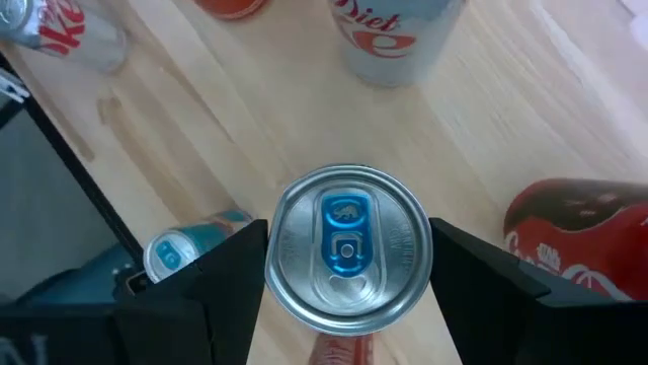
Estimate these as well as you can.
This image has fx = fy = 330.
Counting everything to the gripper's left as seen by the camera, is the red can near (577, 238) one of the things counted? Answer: no
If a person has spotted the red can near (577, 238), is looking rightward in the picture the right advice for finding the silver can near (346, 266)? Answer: no
